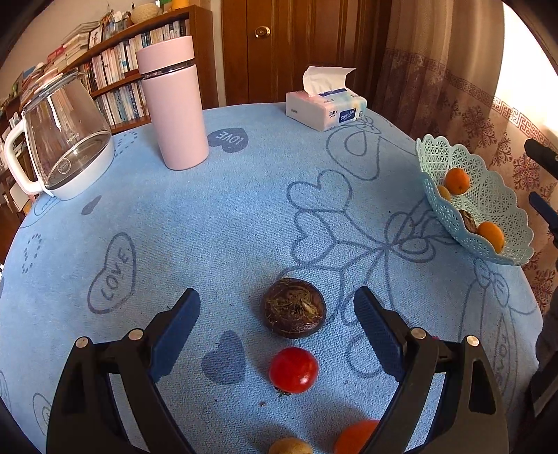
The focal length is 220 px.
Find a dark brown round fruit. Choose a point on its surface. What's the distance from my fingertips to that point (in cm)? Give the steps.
Where the fingertips would meet: at (276, 286), depth: about 13.1 cm
Dark brown round fruit: at (293, 305), depth: about 12.3 cm
Forward = object depth - fingertip depth = 12.3 - 13.1 = -0.8 cm
Right of the fingertips: about 1.0 cm
Down from the fingertips: about 1.0 cm
Distance = sqrt(forward^2 + right^2 + down^2) = sqrt((-0.8)^2 + 1.0^2 + 1.0^2) = 1.6 cm
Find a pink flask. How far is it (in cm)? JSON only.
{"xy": [165, 63], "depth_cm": 14.1}
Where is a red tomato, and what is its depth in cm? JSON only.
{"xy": [293, 369], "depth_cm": 10.0}
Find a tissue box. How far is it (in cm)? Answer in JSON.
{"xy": [326, 111], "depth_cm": 28.2}
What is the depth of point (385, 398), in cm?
9.8
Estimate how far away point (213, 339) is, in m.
0.128
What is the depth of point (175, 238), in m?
0.178
